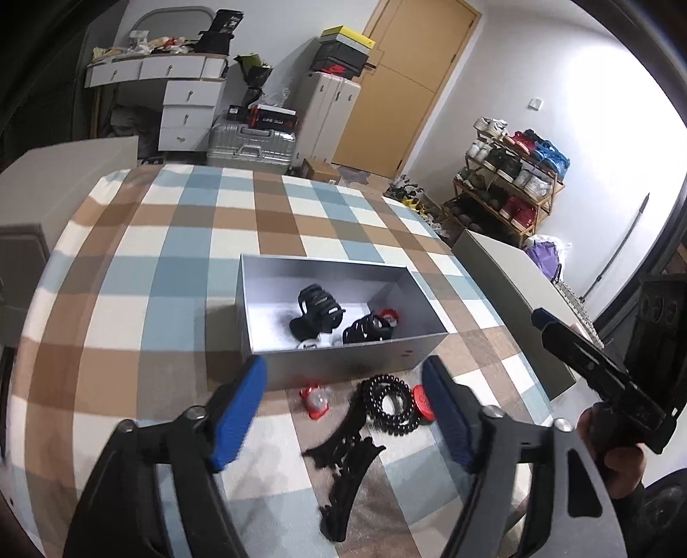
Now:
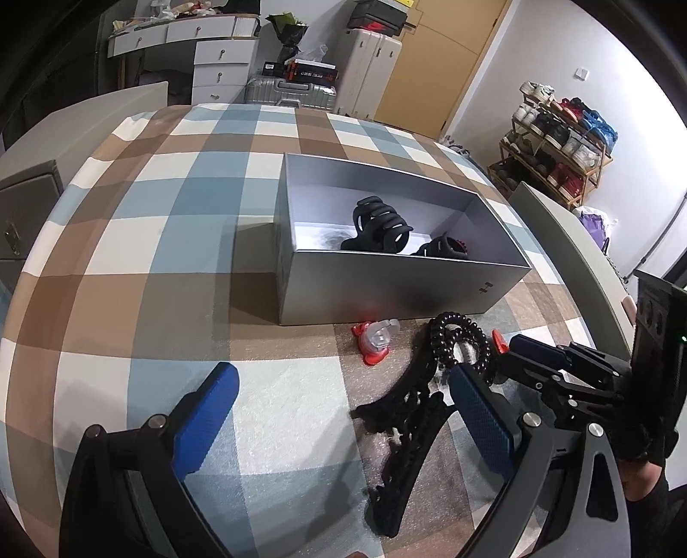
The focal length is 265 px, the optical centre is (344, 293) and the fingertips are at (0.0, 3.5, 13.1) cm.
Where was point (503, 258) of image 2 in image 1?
[426, 325]
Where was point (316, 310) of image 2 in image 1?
[272, 383]
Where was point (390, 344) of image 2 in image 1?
[329, 403]
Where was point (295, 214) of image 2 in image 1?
[251, 304]
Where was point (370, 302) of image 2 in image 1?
[314, 374]
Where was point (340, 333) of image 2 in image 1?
[291, 396]
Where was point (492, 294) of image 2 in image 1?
[418, 356]
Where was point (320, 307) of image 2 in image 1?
[274, 381]
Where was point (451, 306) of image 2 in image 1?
[381, 368]
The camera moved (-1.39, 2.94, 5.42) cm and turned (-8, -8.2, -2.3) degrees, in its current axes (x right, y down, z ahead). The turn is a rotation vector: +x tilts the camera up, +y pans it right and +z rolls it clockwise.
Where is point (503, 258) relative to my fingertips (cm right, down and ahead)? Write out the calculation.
Match in image 1: (426, 325)
Lens distortion: too large to triangulate
Depth ~ 19.3 cm
Right of the camera ~ 13.4 cm
Down from the camera ~ -3.0 cm
From the fingertips = (right, down, depth) - fingertips = (13.4, -3.0, 19.3) - (0.0, 3.5, 13.1) = (13.4, -6.5, 6.2) cm
Would closing now pinch that exact spot? no
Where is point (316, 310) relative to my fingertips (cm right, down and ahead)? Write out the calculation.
Match in image 1: (272, 383)
Lens distortion: too large to triangulate
Depth ~ 14.9 cm
Right of the camera = (x - centre x) * depth / focal length = (316 - 344) * 14.9 / 265 = -1.6 cm
Down from the camera = (y - centre y) * depth / focal length = (310 - 293) * 14.9 / 265 = 1.0 cm
From the fingertips = (right, down, depth) - fingertips = (-1.6, 1.0, 14.9) - (0.0, 3.5, 13.1) = (-1.6, -2.5, 1.8) cm
Would closing now pinch that exact spot? no
